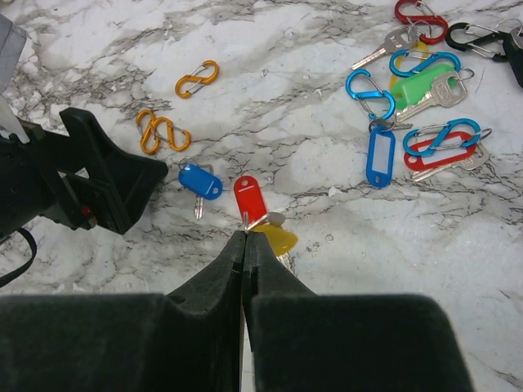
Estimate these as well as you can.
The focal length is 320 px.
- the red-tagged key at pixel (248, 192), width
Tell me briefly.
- About 23 millimetres across.
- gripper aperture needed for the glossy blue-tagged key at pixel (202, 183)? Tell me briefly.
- Best guess: 23 millimetres.
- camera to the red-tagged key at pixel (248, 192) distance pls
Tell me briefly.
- Close to 279 millimetres.
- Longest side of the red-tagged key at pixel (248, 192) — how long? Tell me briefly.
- Around 42 millimetres, longest side.
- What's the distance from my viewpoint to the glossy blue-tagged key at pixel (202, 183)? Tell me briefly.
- It's 296 millimetres away.
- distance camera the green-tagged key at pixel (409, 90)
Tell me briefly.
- It's roughly 247 millimetres from the lens.
